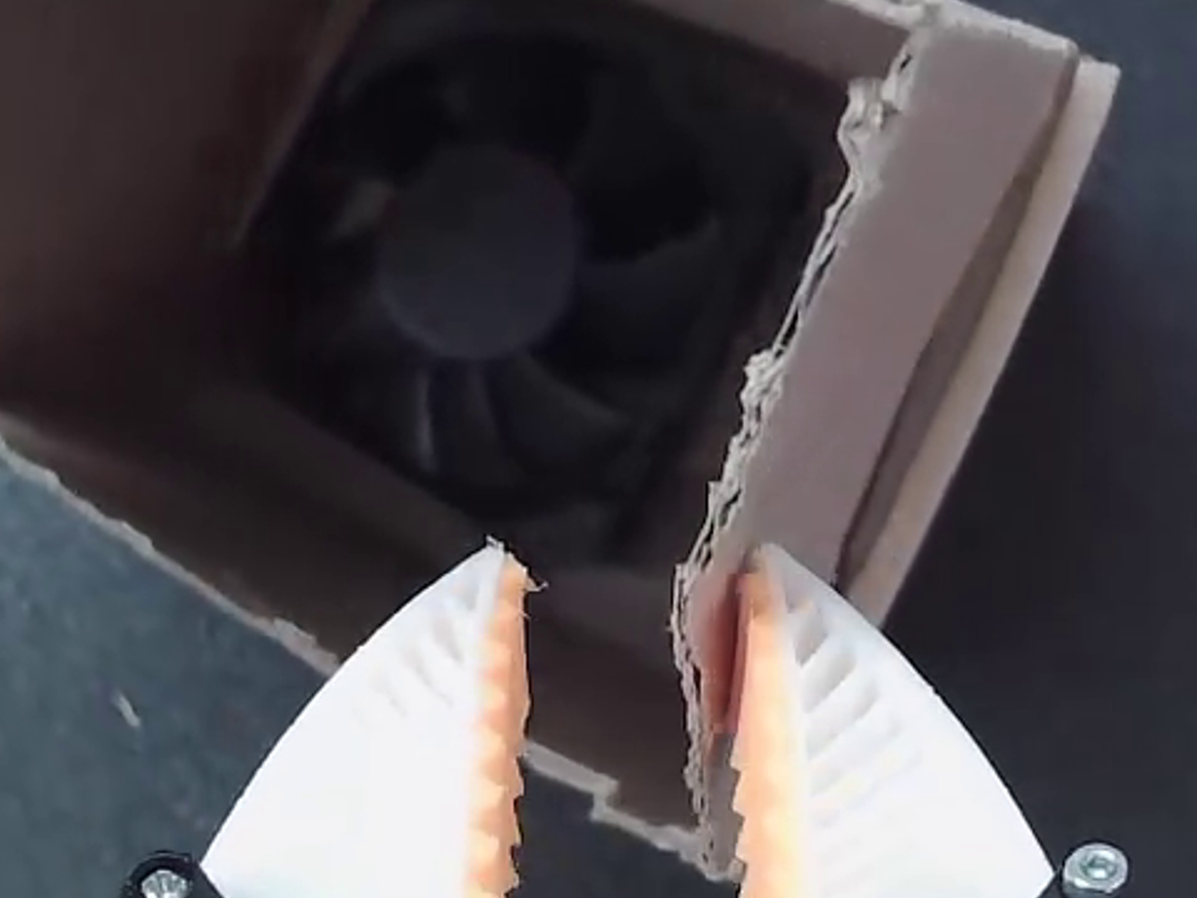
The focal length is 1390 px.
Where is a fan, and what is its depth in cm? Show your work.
Pixel: (524, 258)
Opposite edges: (377, 451), (630, 62)
Size in pixels = √((630 - 377)² + (451 - 62)²) = 464 px
Actual size ≈ 9.0 cm
Distance = focal length × actual size / size in pixels = 1390 × 9.0 / 464 = 27.0 cm
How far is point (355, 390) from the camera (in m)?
0.27
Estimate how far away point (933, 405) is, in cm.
17.7
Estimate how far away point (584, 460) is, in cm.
25.9
